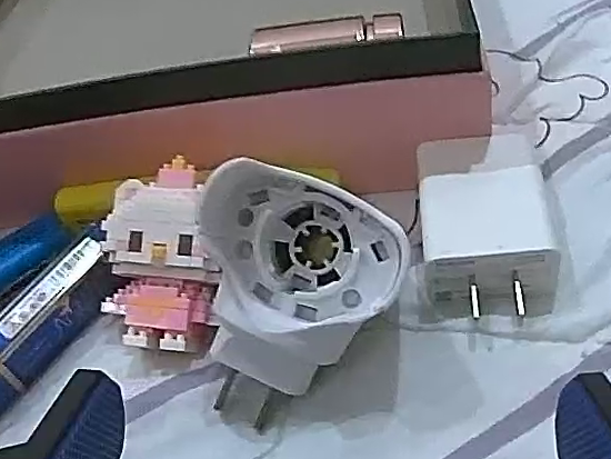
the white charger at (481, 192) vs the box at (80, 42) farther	box
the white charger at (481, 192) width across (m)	0.039
